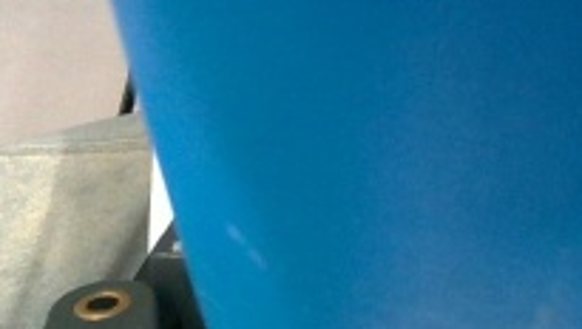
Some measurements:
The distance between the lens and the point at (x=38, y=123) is 47 inches.
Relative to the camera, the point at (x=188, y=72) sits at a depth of 2 inches.
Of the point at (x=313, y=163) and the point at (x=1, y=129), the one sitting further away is the point at (x=1, y=129).
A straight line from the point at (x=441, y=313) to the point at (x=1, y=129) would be 50 inches long.
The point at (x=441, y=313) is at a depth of 2 inches.
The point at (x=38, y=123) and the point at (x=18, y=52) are 9 inches apart.
